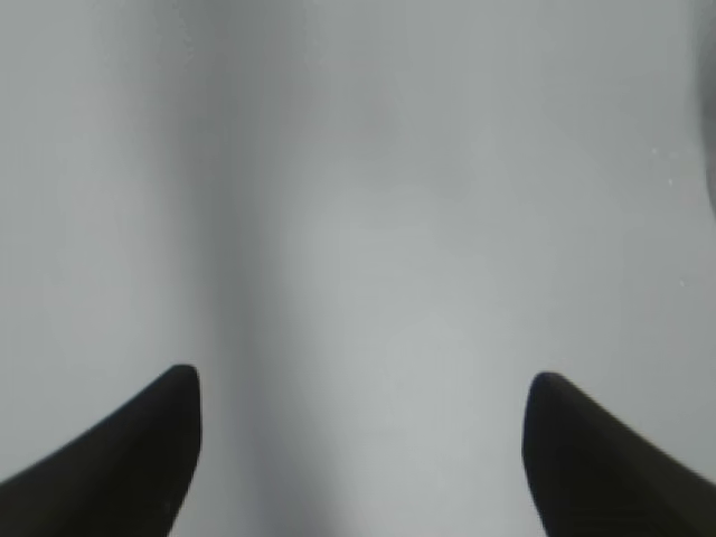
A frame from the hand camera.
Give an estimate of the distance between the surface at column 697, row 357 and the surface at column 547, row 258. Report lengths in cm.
10.8 centimeters
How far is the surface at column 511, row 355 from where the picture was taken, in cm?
33.9 centimeters
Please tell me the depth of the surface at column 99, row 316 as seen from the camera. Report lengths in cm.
33.8 centimeters
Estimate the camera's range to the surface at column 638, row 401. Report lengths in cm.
33.9 centimeters
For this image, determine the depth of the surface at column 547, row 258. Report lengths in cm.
33.5 centimeters
